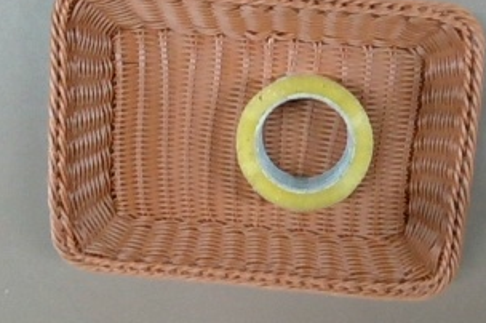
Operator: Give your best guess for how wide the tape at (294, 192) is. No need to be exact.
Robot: Around 11 centimetres, I'd say.
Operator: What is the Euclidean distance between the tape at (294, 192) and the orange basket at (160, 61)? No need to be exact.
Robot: Just about 17 centimetres.
